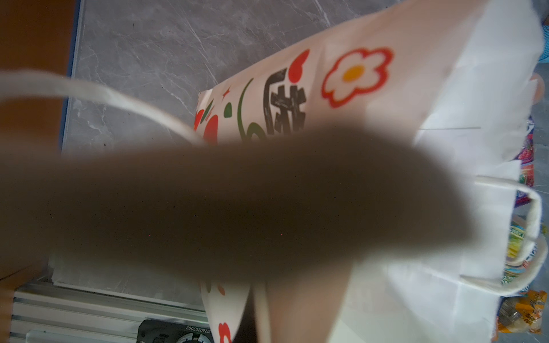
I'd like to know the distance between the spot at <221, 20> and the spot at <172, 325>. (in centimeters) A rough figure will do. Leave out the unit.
50
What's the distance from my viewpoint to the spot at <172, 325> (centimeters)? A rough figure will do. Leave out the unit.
34
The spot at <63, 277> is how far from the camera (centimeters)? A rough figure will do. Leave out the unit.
33
